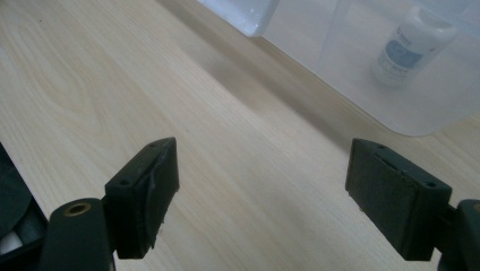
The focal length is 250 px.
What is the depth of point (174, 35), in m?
0.22
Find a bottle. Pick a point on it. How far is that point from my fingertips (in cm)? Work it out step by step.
Where the fingertips would meet: pixel (259, 149), depth ~ 11.2 cm
Bottle: pixel (413, 46), depth ~ 14.7 cm
Ahead = object depth - fingertip depth = 14.7 - 11.2 = 3.5 cm
Right of the fingertips ~ 9.6 cm
Down from the fingertips ~ -6.0 cm
Distance = sqrt(ahead**2 + right**2 + down**2) = sqrt(3.5**2 + 9.6**2 + (-6.0)**2) = 11.8 cm
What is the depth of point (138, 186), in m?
0.07
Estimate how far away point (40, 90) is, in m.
0.21
